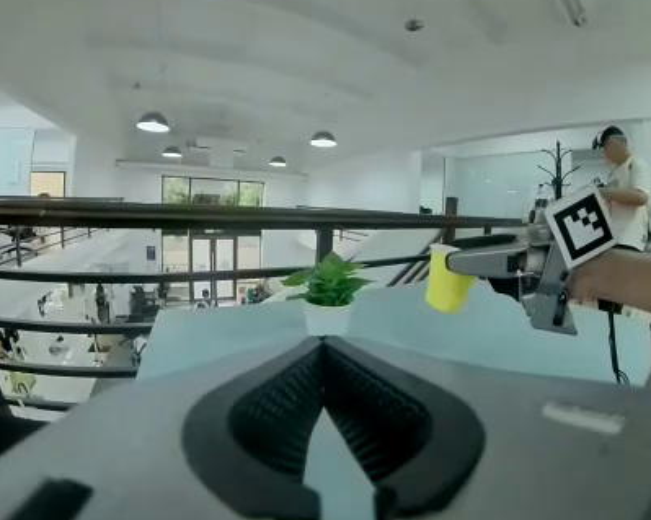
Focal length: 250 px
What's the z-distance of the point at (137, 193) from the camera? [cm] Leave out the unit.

557.6

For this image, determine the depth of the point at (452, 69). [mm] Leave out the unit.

2982

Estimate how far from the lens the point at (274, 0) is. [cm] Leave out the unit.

205.1

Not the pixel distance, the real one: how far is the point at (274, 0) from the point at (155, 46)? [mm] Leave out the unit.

2194

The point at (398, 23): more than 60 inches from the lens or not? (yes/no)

Yes

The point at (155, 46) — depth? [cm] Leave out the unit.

256.0

